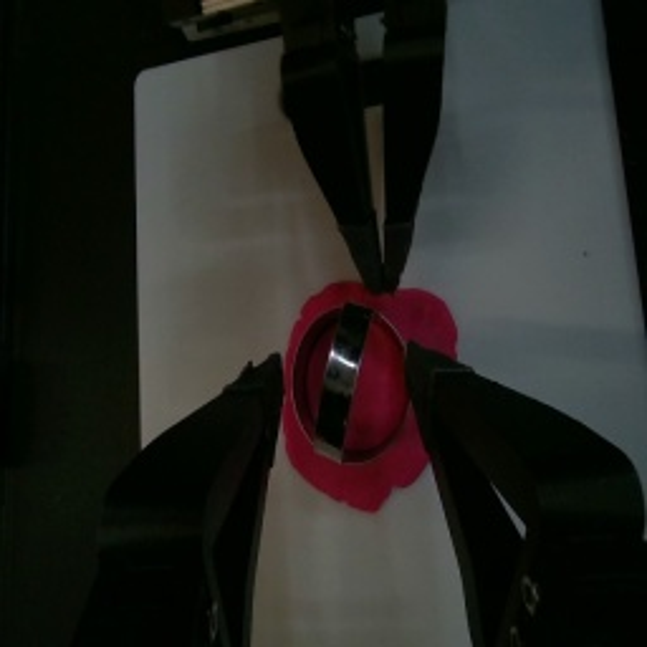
Please tell me the depth of the point at (296,537) as seen from the camera. Answer in centimeters. -> Roughly 21.7 cm
Give me the range from the camera to the dough at (382,468). Answer in centimeters. -> Roughly 20.6 cm
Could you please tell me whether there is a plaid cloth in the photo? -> No, there is no plaid cloth in view.
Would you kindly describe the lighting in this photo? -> Dim and rather dark
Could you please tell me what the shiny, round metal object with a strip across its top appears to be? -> It appears to be a round metal cutter with a handle across the top.
